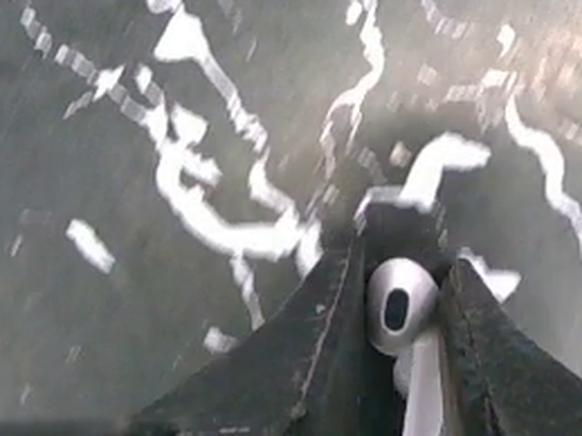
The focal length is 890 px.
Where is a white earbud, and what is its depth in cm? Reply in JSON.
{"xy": [401, 286], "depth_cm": 14.6}
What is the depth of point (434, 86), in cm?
15.3
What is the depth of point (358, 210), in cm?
15.3
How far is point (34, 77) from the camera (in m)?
0.154
